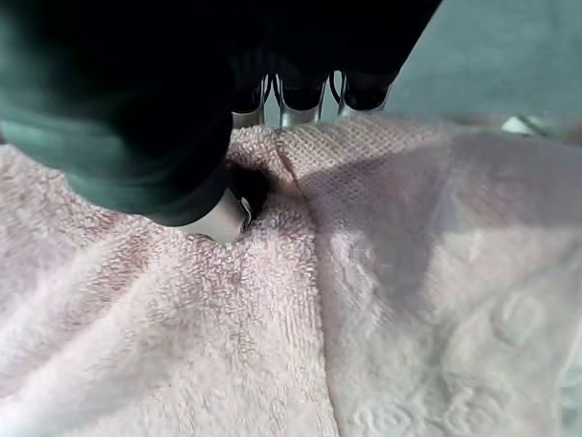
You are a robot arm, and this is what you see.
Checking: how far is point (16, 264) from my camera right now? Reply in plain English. It's roughly 99 mm from the lens.
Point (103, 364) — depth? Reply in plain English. Approximately 105 mm.
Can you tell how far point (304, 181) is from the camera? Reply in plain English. It's about 109 mm away.
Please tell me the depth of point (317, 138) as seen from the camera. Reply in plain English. 109 mm.
